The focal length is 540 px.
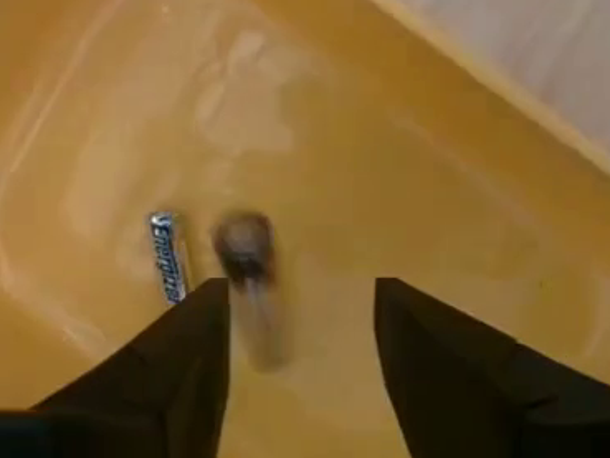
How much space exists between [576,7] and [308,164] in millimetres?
79

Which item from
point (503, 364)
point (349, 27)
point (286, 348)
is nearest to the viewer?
point (503, 364)

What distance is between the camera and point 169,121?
150mm

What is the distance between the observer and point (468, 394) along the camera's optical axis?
0.240 ft

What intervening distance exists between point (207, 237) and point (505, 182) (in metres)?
0.085

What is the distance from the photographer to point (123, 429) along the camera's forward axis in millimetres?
51

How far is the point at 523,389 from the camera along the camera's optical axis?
0.219 ft

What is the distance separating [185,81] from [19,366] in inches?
3.70

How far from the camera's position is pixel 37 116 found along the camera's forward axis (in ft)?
0.488

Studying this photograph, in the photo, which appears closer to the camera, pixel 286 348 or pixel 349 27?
pixel 349 27

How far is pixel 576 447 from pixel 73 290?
0.145 metres

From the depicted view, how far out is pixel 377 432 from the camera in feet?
0.559

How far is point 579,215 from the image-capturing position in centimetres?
15.2

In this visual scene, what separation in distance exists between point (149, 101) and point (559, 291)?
0.128 metres

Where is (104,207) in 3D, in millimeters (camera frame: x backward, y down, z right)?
(-156, -6, -60)

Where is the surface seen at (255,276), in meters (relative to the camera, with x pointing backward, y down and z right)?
(-0.159, 0.014, -0.015)

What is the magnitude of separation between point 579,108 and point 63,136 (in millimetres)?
144

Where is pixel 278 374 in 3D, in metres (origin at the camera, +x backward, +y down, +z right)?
(-0.167, 0.045, -0.009)

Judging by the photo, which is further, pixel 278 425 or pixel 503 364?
pixel 278 425

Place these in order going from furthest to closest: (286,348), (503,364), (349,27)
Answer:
(286,348) → (349,27) → (503,364)

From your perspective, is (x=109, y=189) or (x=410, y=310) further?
(x=109, y=189)

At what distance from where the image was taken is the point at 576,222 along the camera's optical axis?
15.3 centimetres

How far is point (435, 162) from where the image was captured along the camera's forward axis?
150 millimetres
